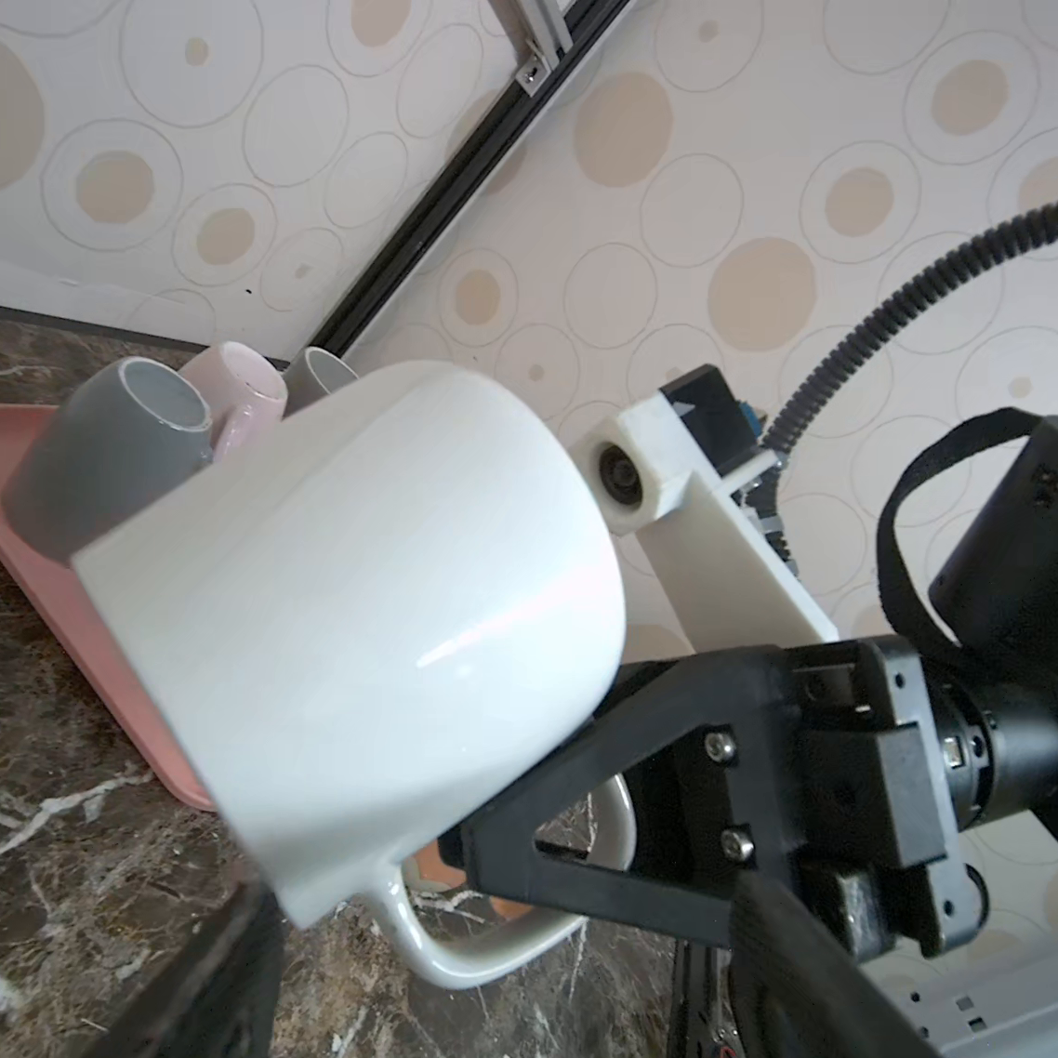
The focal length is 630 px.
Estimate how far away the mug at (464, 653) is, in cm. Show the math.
Actual size: about 8.2 cm
Endpoints: (216, 808), (616, 560)
Apparent size = sqrt((616 - 216)^2 + (808 - 560)^2) = 471 px
Depth = focal length * actual size / apparent size = 630 * 8.2 / 471 = 11.0 cm
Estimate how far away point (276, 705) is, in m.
0.10
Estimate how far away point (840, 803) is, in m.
0.15
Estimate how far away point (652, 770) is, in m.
0.17
